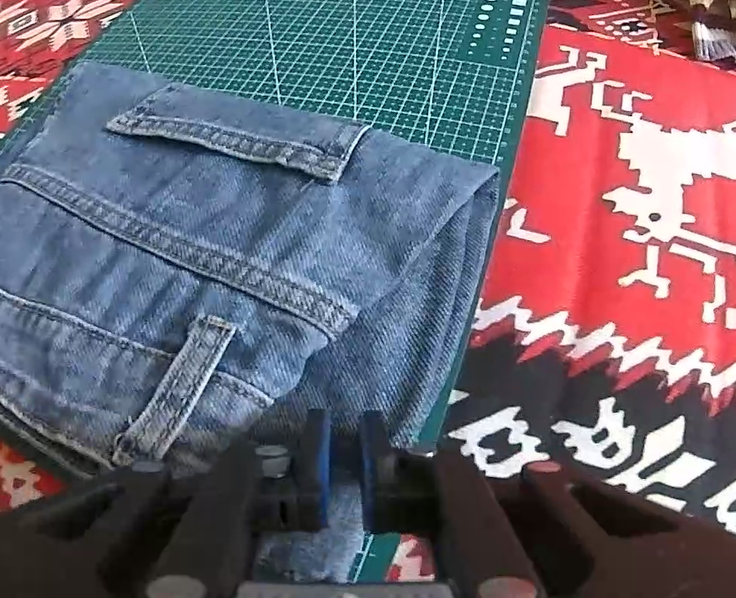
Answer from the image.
is the red patterned blanket at pixel (705, 245) further away than 280 millimeters from cam
(yes/no)
No
Depth estimate for the green cutting mat at pixel (349, 3), please. Use mm. Reply in plain English.
Estimated at 336 millimeters.
Could you estimate how far point (236, 343) is from the camera? Use mm. Reply in plain English.
The depth is 178 millimeters.
Point (577, 229) is how far from the camera? Use mm. Reply in plain English.
That's 227 millimeters.
What is the depth value of point (337, 92)? Use mm. Reply in plain English.
Maybe 285 millimeters.
Is point (489, 320) more than 160 millimeters from where the picture was taken? (yes/no)
Yes
Point (682, 355) and point (520, 210): how much farther off is the second one? Use mm. Reply in plain English.
Something like 42 millimeters.
Does point (270, 382) sit beyond the 400 millimeters mark from the camera? (yes/no)
No
